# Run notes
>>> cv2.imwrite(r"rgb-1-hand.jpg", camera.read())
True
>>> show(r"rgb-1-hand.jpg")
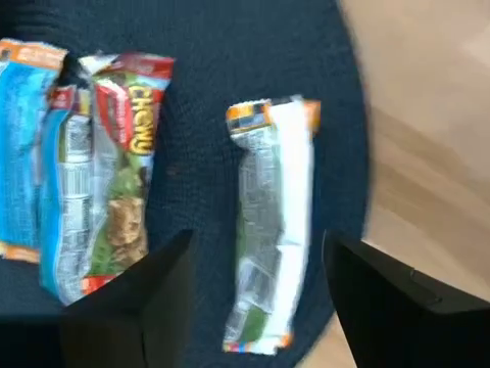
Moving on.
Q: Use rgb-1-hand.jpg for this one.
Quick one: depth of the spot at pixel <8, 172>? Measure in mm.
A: 197 mm.
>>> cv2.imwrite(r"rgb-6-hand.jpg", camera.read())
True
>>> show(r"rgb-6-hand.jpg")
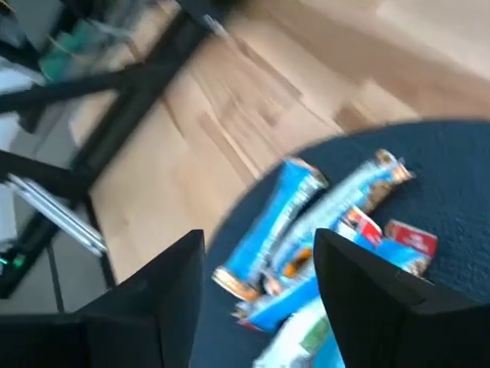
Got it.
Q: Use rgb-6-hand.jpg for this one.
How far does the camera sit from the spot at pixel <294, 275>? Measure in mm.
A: 250 mm.
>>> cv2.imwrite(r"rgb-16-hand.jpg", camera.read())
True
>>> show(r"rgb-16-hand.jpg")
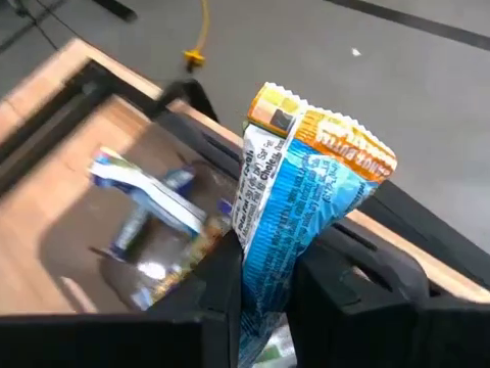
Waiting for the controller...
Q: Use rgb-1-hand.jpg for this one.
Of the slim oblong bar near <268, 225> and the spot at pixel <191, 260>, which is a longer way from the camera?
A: The slim oblong bar near <268, 225>.
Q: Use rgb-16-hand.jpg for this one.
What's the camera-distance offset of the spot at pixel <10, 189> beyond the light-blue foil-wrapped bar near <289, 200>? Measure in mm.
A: 360 mm.
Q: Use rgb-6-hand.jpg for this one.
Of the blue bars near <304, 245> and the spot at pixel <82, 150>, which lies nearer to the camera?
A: The blue bars near <304, 245>.
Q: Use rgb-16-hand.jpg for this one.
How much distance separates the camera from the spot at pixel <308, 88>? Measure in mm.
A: 1517 mm.
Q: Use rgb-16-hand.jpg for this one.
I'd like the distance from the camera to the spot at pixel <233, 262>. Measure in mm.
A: 78 mm.
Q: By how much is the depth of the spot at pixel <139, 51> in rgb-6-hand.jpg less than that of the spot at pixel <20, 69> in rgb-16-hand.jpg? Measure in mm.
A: 1558 mm.
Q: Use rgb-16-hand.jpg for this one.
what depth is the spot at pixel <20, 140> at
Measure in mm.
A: 470 mm.
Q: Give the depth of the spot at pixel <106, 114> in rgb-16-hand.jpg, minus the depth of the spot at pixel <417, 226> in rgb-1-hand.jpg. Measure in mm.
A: 315 mm.
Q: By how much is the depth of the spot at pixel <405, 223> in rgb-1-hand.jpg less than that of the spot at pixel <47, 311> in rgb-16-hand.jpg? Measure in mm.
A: 191 mm.
